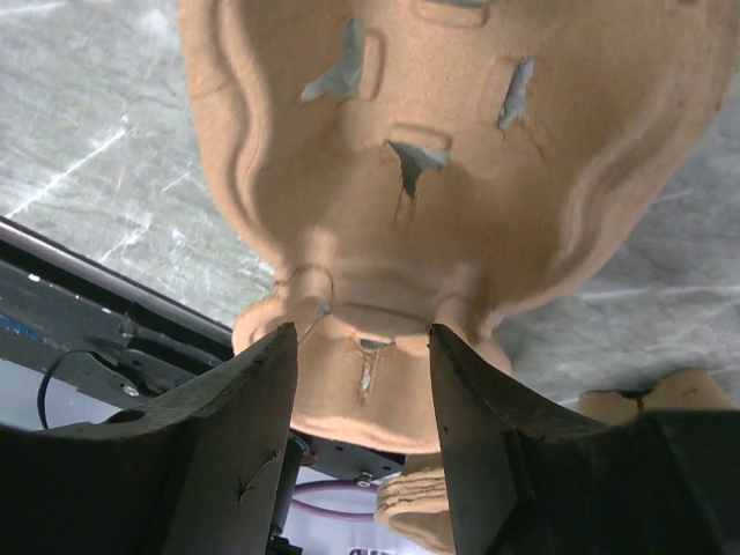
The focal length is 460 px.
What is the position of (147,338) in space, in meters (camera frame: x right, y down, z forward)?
(-0.133, 0.036, 0.261)

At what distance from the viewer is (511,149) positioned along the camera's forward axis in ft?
0.445

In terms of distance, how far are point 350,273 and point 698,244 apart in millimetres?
124

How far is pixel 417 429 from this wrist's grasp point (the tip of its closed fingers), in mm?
84

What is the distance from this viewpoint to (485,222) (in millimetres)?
140

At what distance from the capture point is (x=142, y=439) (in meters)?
0.054

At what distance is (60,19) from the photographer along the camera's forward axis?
0.134 metres

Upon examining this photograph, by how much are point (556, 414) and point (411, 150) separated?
0.326 ft

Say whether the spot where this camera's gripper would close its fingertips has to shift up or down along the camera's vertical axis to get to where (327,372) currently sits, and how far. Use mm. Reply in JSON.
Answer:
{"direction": "down", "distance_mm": 29}

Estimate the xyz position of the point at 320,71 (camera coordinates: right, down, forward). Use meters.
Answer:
(-0.015, -0.051, 0.114)

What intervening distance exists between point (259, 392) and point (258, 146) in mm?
57

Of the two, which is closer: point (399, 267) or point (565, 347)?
point (399, 267)

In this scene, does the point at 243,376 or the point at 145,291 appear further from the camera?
the point at 145,291

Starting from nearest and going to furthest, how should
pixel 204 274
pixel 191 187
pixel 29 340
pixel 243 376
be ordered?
pixel 243 376 → pixel 191 187 → pixel 204 274 → pixel 29 340

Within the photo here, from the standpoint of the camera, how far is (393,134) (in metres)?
0.145

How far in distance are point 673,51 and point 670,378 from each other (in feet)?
0.596

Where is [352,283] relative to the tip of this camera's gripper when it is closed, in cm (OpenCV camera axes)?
(-0.3, -1.6, -1.4)

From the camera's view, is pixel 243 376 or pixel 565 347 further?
pixel 565 347

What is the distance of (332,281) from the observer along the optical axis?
0.138m

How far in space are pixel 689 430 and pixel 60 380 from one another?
0.380 m

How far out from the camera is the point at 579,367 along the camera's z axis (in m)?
0.222

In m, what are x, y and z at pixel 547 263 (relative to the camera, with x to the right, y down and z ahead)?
(0.044, -0.003, 0.119)

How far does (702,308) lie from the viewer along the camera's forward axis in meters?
0.181

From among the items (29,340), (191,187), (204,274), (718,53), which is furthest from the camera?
(29,340)

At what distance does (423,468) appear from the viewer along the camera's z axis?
0.814 feet

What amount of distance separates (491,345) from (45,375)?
305mm

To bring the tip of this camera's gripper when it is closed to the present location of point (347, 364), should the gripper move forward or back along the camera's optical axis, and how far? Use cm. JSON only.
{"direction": "forward", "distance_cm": 7.2}
